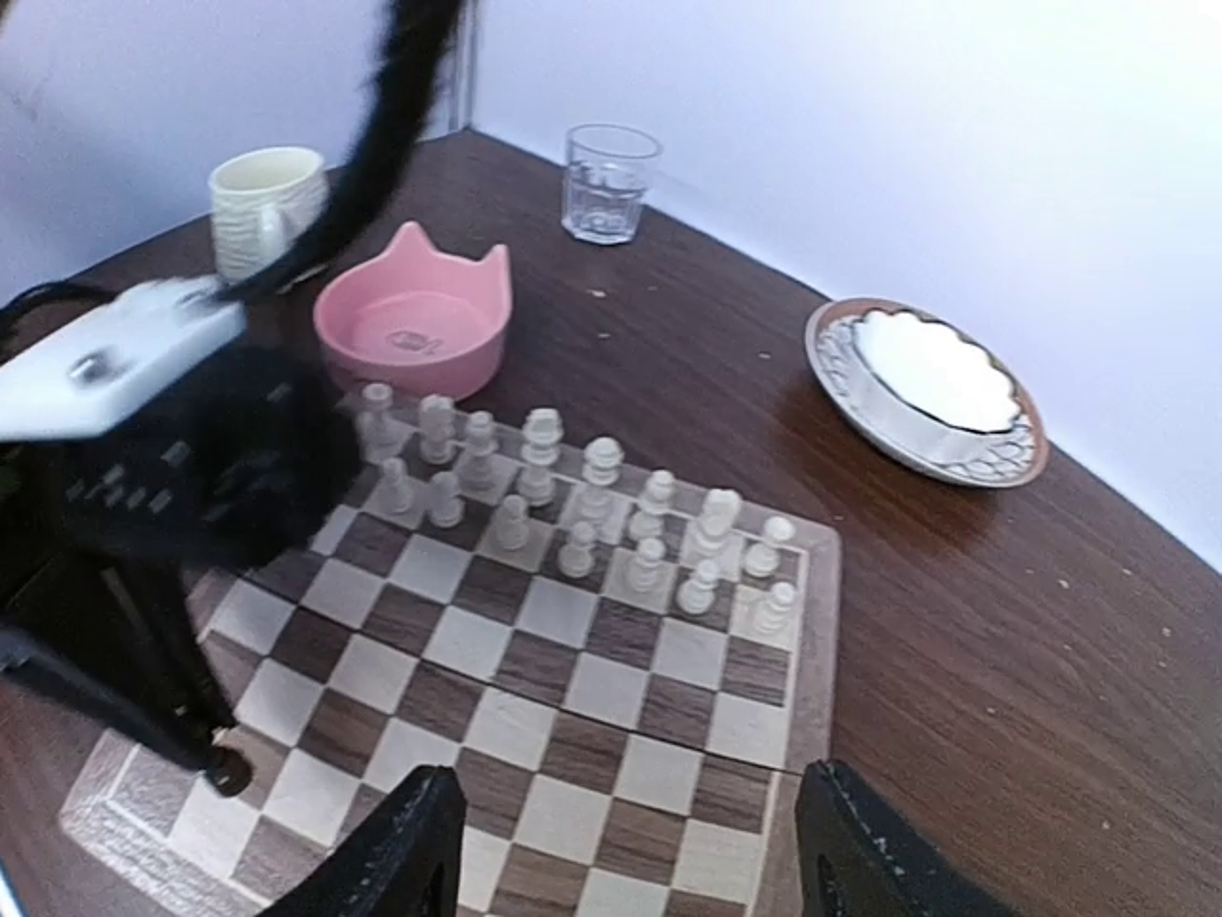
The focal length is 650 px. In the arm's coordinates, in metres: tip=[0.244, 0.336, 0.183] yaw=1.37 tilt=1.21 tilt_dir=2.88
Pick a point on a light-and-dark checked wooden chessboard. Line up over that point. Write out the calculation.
Light-and-dark checked wooden chessboard: pixel (621, 734)
Going straight down, the gripper lands at: (567, 897)
Gap right in the image ≈ 0.020 m
Gap up in the image ≈ 0.067 m
Image right, in the arm's axes = (cos(yaw), sin(yaw)) = (cos(1.37), sin(1.37)) = (0.199, 0.980)
Image up, in the arm's axes = (-sin(yaw), cos(yaw)) = (-0.980, 0.199)
Move = gap right × image right + gap up × image up = 0.020 × (0.199, 0.980) + 0.067 × (-0.980, 0.199) = (-0.062, 0.033) m
Target = tip + move = (0.244, 0.336) + (-0.062, 0.033) = (0.182, 0.369) m
Length of the move = √((-0.062)² + 0.033²) = 0.070 m
Lined up before the move (within 0.02 m)? 0.070 ≥ 0.02, so no
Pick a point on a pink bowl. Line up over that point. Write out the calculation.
Pink bowl: pixel (413, 319)
Going straight down, the gripper lands at: (567, 897)
Gap right in the image ≈ -0.123 m
Gap up in the image ≈ 0.342 m
Image right, in the arm's axes = (cos(yaw), sin(yaw)) = (cos(1.37), sin(1.37)) = (0.199, 0.980)
Image up, in the arm's axes = (-sin(yaw), cos(yaw)) = (-0.980, 0.199)
Move = gap right × image right + gap up × image up = -0.123 × (0.199, 0.980) + 0.342 × (-0.980, 0.199) = (-0.360, -0.052) m
Target = tip + move = (0.244, 0.336) + (-0.360, -0.052) = (-0.116, 0.284) m
Length of the move = √((-0.360)² + (-0.052)²) = 0.364 m
Lined up before the move (within 0.02 m)? 0.364 ≥ 0.02, so no
